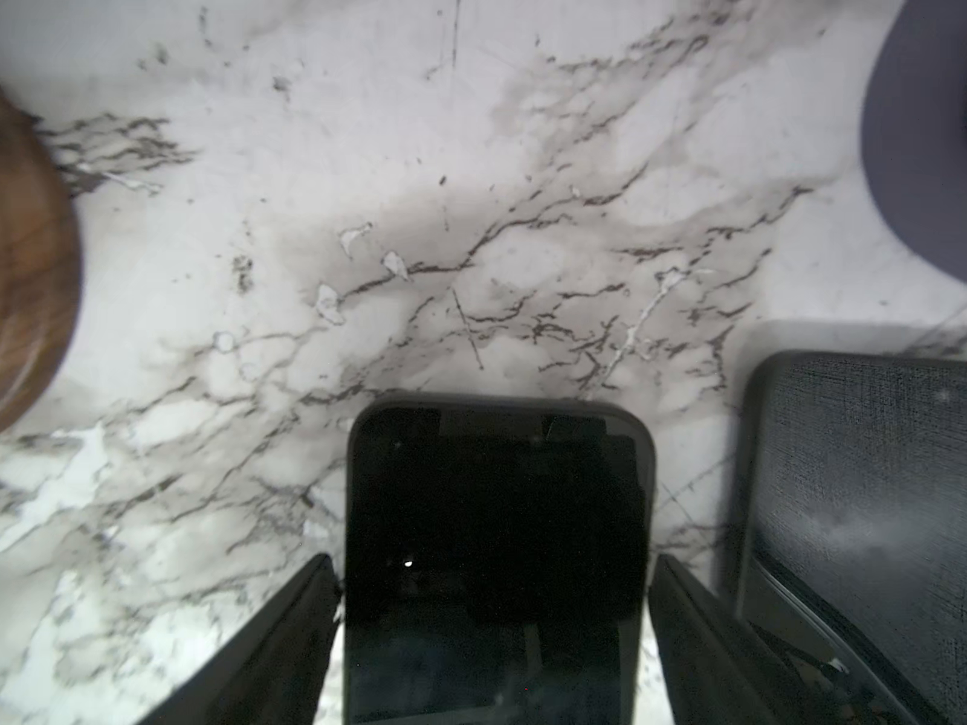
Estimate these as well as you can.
For the fingers to line up with the round wood-rimmed phone stand near <25, 328>, the hand should shift 11.1 centimetres left.
As shown by the wrist cam, the gripper reaches the round wood-rimmed phone stand near <25, 328> in aim by moving up.
Looking down the gripper's axis, the fingertips are behind the round wood-rimmed phone stand near <25, 328> by 2.3 centimetres.
